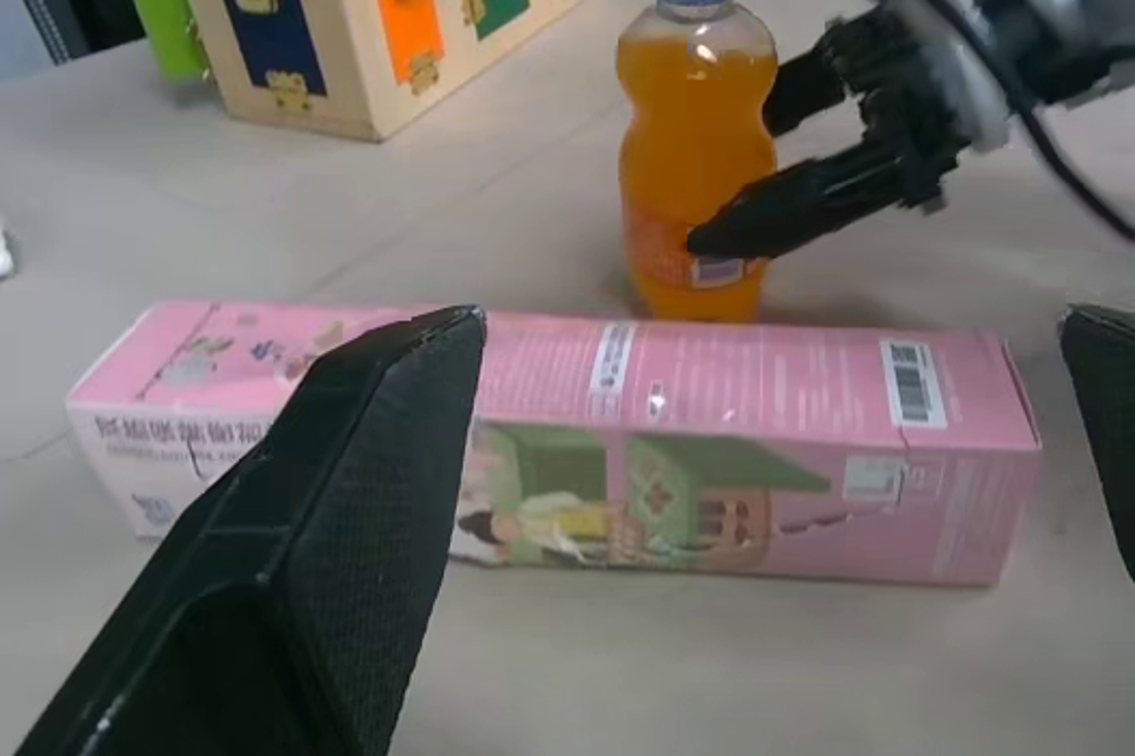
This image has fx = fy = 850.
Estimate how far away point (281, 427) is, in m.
0.07
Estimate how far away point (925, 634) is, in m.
0.23
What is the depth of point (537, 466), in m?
0.23
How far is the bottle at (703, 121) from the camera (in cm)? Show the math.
Real size ≈ 4.3 cm
Edge pixels: (632, 121), (761, 121)
Size in pixels = 761 − 632 = 129 px
Distance = focal length × real size ÷ size in pixels = 850 × 4.3 ÷ 129 = 28.3 cm
